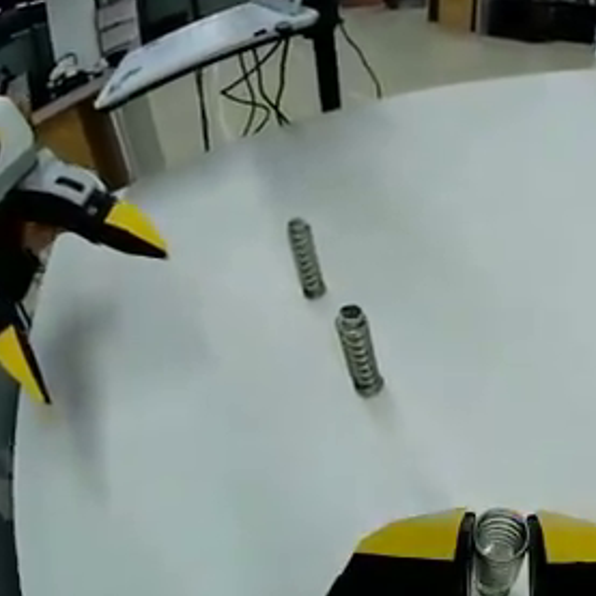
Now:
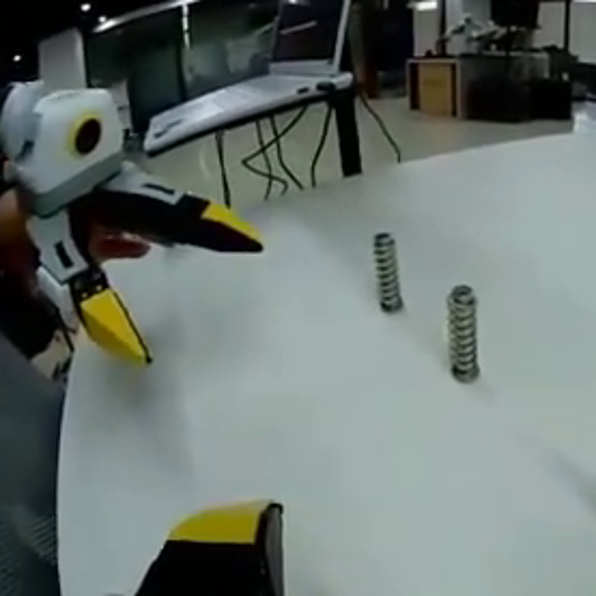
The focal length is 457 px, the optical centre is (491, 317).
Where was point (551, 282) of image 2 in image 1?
[493, 270]
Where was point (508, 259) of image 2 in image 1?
[454, 235]
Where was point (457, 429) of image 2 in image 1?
[348, 453]
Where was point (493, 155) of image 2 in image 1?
[478, 95]
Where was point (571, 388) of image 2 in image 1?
[477, 415]
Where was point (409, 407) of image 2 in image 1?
[308, 421]
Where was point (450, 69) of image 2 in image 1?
out of view
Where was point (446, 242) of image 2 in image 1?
[394, 207]
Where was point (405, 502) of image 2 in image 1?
[287, 528]
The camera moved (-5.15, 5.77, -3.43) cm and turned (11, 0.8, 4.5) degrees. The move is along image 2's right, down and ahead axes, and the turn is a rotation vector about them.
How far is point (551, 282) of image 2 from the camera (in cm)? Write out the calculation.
Match in image 1: (493, 270)
Lens distortion: small
Without the rotation = (493, 270) rotated by (-11, -0.8, -4.5) degrees = (486, 358)
Shift in y = 358 - 282 = 76 px
Pixels from centre = 358 - 317 = 41 px
Depth = (focal length × move down - pixels from centre × move ahead) / shift = (457 × 5.77 - 41 × (-3.43)) / 76 = (2636.89 - (-140.63)) / 76 = 2777.52 / 76 = 36.5 cm
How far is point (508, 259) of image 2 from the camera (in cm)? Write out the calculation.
Match in image 1: (454, 235)
Lens distortion: small
Without the rotation = (454, 235) rotated by (-11, -0.8, -4.5) degrees = (445, 327)
Shift in y = 327 - 259 = 68 px
Pixels from centre = 327 - 317 = 10 px
Depth = (focal length × move down - pixels from centre × move ahead) / shift = (457 × 5.77 - 10 × (-3.43)) / 68 = (2636.89 - (-34.3)) / 68 = 2671.19 / 68 = 39.3 cm
